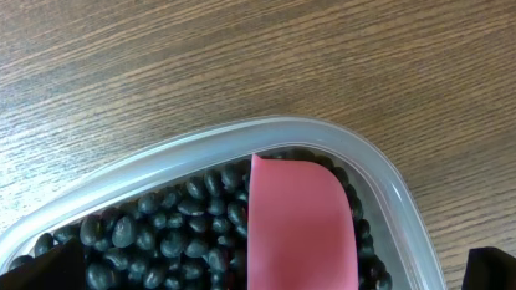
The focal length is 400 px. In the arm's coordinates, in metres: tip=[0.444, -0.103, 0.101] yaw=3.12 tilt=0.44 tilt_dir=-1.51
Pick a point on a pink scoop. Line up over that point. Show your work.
Pink scoop: at (302, 244)
Where the gripper would land: (285, 225)
Gap right in the picture: about 0.006 m
Gap up in the picture: about -0.006 m
Picture right, in the arm's axes = (cos(yaw), sin(yaw)) = (cos(3.12), sin(3.12)) = (-1.000, 0.022)
Picture up, in the arm's axes = (-sin(yaw), cos(yaw)) = (-0.022, -1.000)
Move = gap right * picture right + gap up * picture up = 0.006 * (-1.000, 0.022) + (-0.006) * (-0.022, -1.000) = (-0.006, 0.006) m
Target = tip + move = (0.444, -0.103) + (-0.006, 0.006) = (0.438, -0.097) m
Distance to move = sqrt((-0.006)^2 + 0.006^2) = 0.008 m
Lined up to begin with (within 0.02 m)? 0.008 < 0.02, so yes
